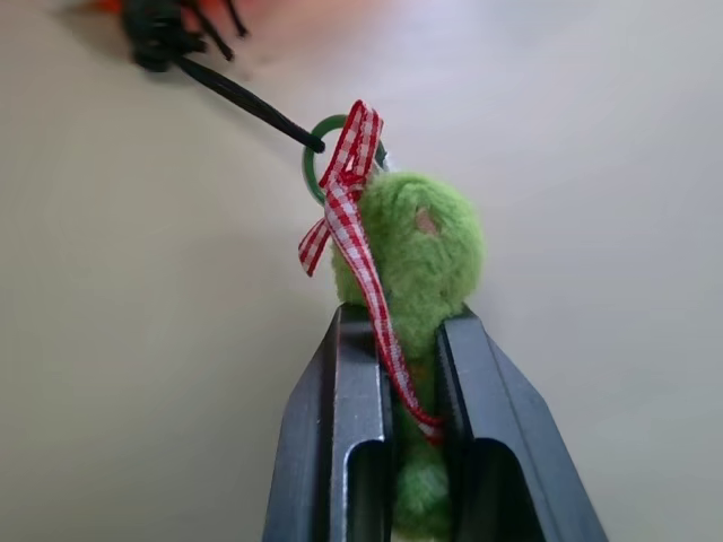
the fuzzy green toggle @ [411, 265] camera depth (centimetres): 8
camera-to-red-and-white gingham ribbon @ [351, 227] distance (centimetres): 8
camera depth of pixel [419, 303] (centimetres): 8
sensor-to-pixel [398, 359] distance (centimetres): 7
